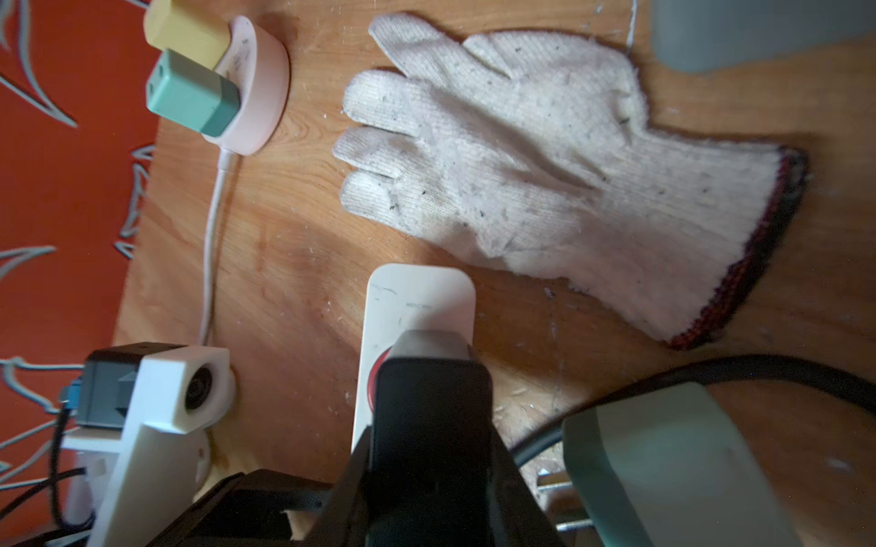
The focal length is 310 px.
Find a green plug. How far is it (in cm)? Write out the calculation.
Pixel: (190, 95)
Opposite edges: (178, 123), (206, 68)
Apparent span = √((206 - 178)² + (123 - 68)²) = 62 px
Actual span ≈ 4.4 cm
Distance = focal length × actual span / apparent span = 310 × 4.4 / 62 = 22.0 cm
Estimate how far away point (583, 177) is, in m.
0.12
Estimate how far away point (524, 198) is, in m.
0.12
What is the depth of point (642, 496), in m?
0.09
